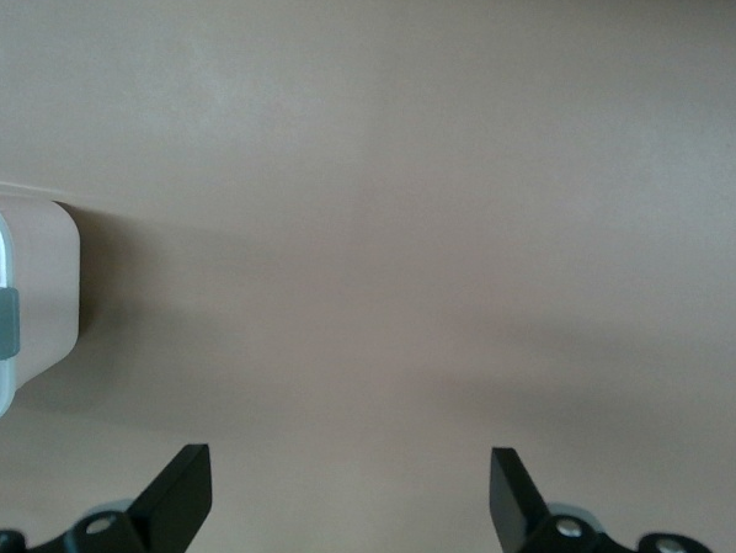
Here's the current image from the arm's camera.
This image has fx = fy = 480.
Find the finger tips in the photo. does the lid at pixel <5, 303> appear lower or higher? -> higher
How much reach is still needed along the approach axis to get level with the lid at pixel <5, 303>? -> 247 millimeters
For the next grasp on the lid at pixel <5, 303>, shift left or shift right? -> left
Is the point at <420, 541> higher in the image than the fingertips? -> no
